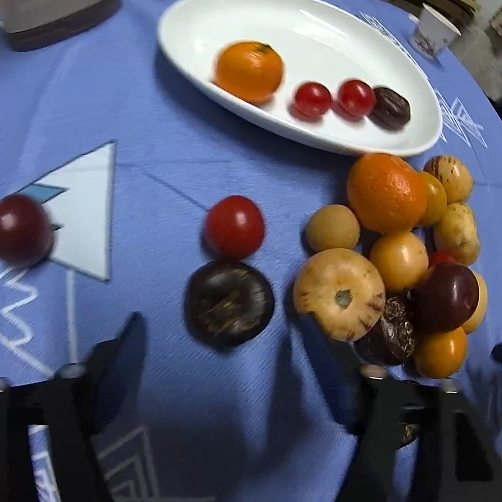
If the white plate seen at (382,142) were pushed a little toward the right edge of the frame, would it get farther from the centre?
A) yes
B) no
A)

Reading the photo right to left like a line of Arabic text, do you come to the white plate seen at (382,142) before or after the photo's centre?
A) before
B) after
A)

